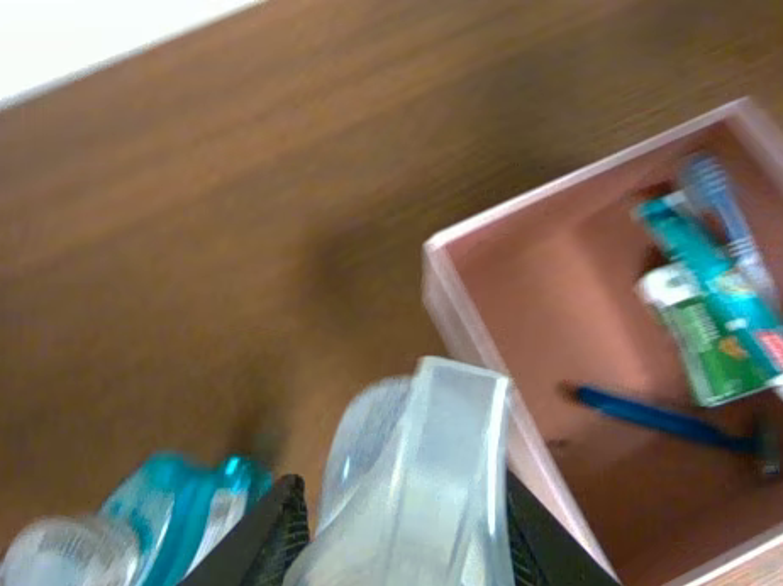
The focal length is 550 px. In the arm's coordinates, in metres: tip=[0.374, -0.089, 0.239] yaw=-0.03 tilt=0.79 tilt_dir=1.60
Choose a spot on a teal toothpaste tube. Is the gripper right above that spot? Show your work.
Teal toothpaste tube: at (748, 319)
Where the gripper would land: (424, 499)
Offset right in the picture ≈ 0.181 m
Offset up in the picture ≈ 0.095 m
Picture right, in the arm's axes = (cos(yaw), sin(yaw)) = (cos(-0.03), sin(-0.03)) = (1.000, -0.030)
Picture up, in the arm's axes = (-sin(yaw), cos(yaw)) = (0.030, 1.000)
Move = offset right · picture right + offset up · picture up = 0.181 · (1.000, -0.030) + 0.095 · (0.030, 1.000) = (0.184, 0.090) m
Goal = tip + move = (0.374, -0.089) + (0.184, 0.090) = (0.558, 0.001) m
Length of the move = √(0.184² + 0.090²) = 0.205 m
Lined up (within 0.02 m)? 0.205 ≥ 0.02, so no
